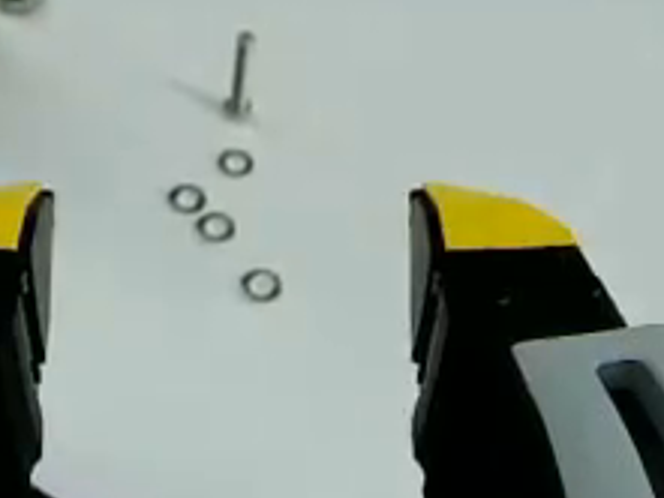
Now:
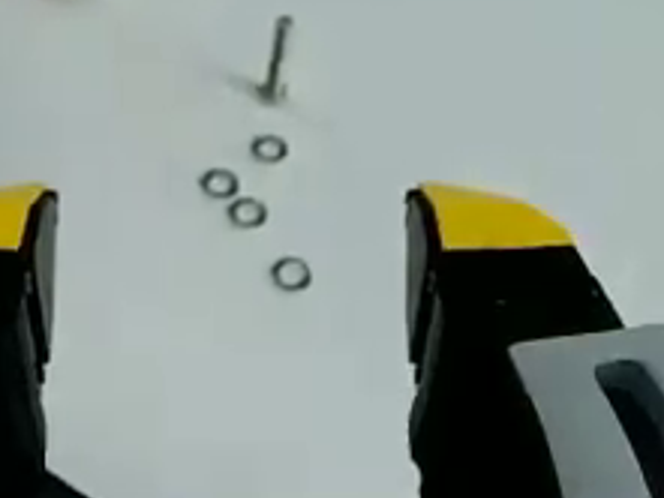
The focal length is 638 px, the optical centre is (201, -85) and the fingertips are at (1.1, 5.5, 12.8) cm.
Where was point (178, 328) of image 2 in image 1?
[154, 342]
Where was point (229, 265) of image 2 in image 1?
[201, 279]
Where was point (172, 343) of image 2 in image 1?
[149, 356]
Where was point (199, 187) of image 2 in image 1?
[167, 203]
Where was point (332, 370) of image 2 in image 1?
[309, 381]
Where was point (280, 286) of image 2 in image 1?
[251, 298]
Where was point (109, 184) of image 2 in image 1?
[81, 201]
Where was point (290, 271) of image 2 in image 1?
[259, 282]
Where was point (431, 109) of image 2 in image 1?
[397, 117]
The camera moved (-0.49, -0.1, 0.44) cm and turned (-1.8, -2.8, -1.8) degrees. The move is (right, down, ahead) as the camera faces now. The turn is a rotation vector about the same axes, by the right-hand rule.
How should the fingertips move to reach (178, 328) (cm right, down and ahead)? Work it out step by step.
Match in image 1: (154, 342)
Lens distortion: too large to triangulate
Estimated depth ≈ 23.4 cm
Right of the camera ≈ -1.0 cm
Down from the camera ≈ 17.9 cm
From the fingertips = (right, down, depth) − fingertips = (-1.0, 17.9, 23.4) − (1.1, 5.5, 12.8) = (-2.1, 12.4, 10.6) cm
Between the fingers? no
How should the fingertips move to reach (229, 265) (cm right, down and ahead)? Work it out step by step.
Match in image 1: (201, 279)
Lens distortion: too large to triangulate
Estimated depth ≈ 26.3 cm
Right of the camera ≈ 1.3 cm
Down from the camera ≈ 16.2 cm
From the fingertips = (right, down, depth) − fingertips = (1.3, 16.2, 26.3) − (1.1, 5.5, 12.8) = (0.2, 10.7, 13.5) cm
Between the fingers? no
